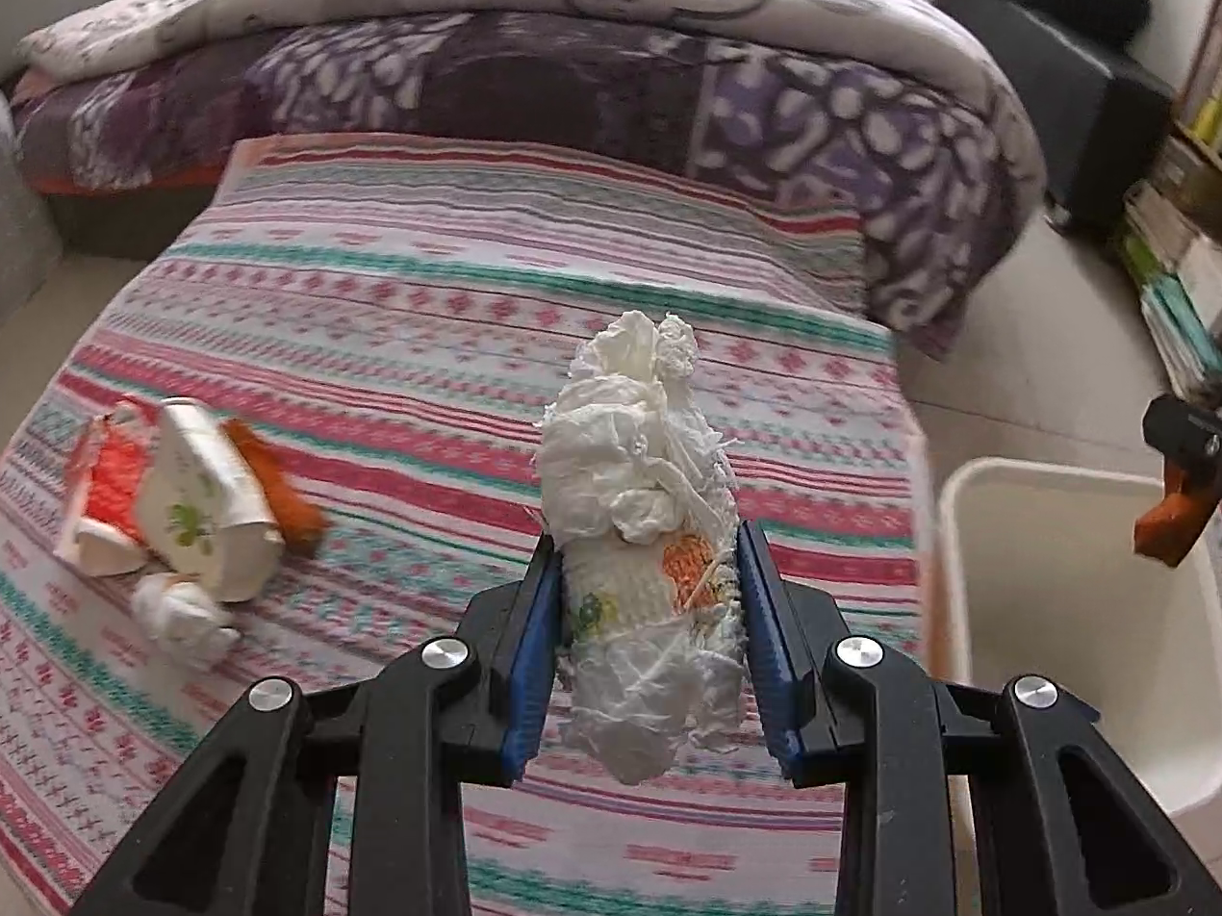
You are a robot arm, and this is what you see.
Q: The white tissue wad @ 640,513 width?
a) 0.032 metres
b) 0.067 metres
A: a
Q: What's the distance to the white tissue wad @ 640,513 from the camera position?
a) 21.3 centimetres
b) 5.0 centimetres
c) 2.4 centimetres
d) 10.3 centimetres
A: d
